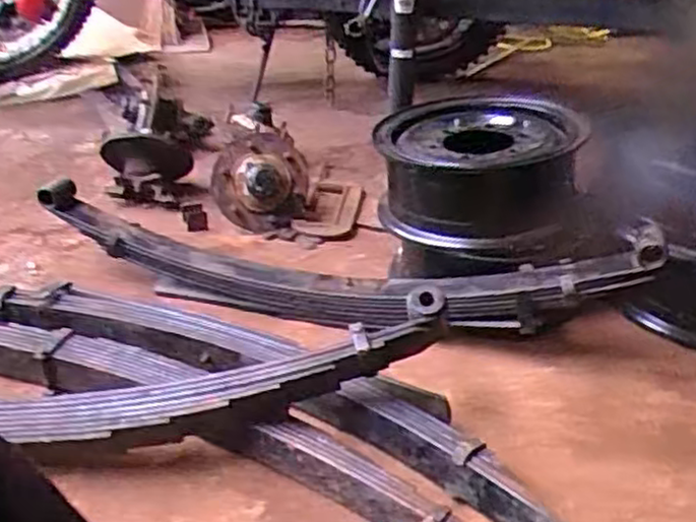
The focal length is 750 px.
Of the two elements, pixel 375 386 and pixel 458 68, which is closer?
pixel 375 386

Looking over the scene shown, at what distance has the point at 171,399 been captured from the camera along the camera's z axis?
3.547 ft

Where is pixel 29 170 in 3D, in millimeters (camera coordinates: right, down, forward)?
(-878, -251, 2060)

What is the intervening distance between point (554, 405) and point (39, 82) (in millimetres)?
2202

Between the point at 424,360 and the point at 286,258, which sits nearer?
the point at 424,360

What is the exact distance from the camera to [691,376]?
1352 millimetres

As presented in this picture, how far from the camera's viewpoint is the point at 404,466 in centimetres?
112.7

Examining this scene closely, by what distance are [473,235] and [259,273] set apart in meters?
0.43

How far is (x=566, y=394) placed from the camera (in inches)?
50.74

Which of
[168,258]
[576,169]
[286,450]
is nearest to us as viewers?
[286,450]

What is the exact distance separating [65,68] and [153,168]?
41.13 inches

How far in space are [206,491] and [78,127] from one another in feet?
4.78

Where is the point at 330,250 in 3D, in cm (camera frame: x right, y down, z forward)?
(-4.0, -2.5, 174.5)

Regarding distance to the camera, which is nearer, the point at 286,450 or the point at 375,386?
the point at 286,450

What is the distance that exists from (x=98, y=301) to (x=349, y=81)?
1630mm

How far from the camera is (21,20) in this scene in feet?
8.02

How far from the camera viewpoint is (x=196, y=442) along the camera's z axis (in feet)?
3.86

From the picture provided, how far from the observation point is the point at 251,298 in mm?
1492

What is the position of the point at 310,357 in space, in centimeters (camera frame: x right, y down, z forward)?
(-5.4, 14.1, 108.1)

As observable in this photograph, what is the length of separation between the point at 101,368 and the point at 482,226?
716mm

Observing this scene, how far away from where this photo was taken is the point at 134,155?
1905 millimetres

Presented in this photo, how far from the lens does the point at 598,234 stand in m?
1.33

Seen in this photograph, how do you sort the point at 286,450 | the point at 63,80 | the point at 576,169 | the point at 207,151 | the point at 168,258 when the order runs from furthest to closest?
the point at 63,80 > the point at 207,151 > the point at 168,258 > the point at 576,169 > the point at 286,450
